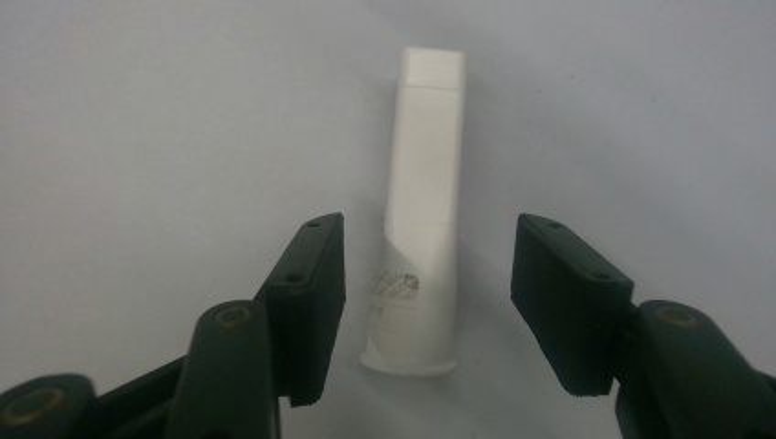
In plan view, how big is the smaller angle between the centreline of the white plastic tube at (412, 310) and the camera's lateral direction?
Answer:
87 deg
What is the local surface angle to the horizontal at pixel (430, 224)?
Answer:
4 deg
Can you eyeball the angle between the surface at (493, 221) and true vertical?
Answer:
90 deg
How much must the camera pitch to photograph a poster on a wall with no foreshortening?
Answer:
86 deg
